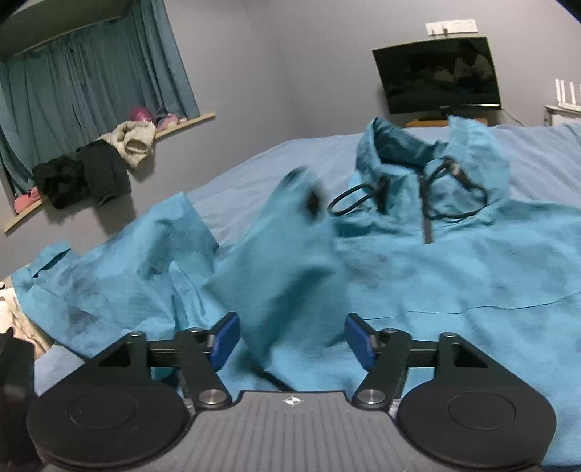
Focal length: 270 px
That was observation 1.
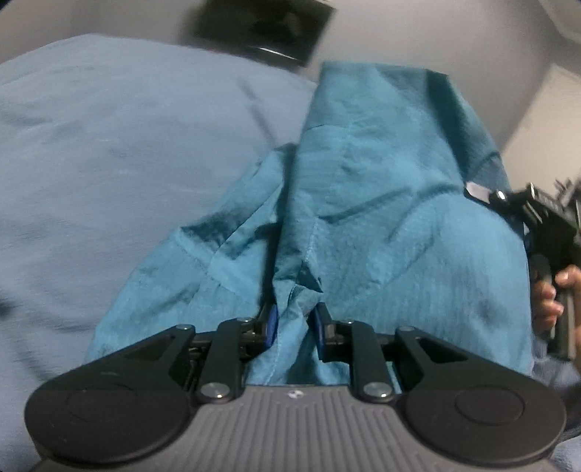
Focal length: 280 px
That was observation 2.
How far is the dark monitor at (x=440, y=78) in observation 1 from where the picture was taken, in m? Approximately 1.26 metres
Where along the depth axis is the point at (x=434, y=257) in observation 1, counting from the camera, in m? Approximately 0.29 metres
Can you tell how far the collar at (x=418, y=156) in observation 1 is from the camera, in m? Approximately 0.43 metres
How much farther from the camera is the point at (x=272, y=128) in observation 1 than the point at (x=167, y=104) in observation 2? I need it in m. 1.93 metres
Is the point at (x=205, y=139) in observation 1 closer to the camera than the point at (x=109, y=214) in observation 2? No
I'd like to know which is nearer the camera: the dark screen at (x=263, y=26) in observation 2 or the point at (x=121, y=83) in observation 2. The point at (x=121, y=83) in observation 2
